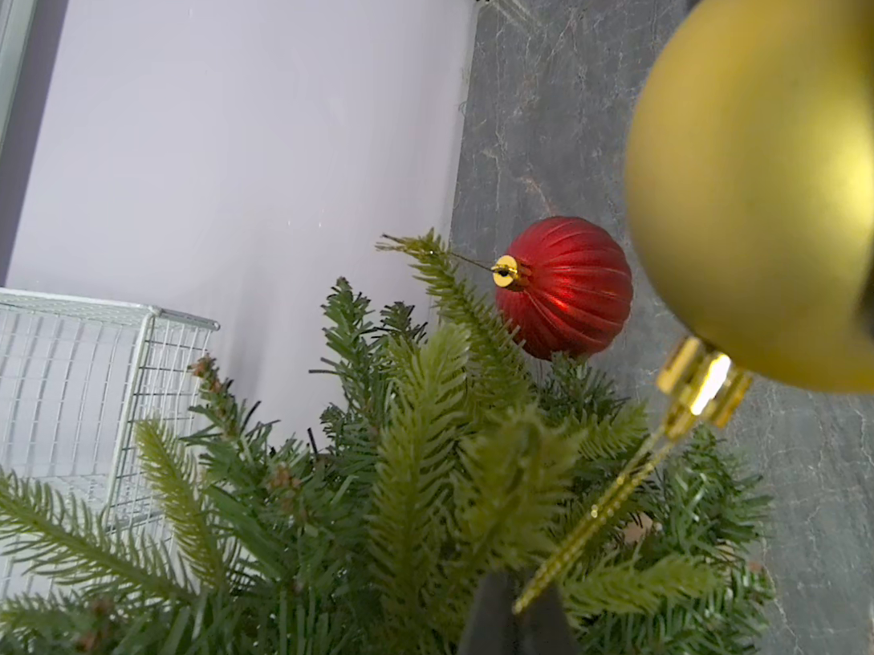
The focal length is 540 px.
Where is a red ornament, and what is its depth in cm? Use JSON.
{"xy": [565, 274], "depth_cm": 20.5}
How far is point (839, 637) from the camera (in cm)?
31.1
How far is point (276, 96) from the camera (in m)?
0.506
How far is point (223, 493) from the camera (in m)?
0.170
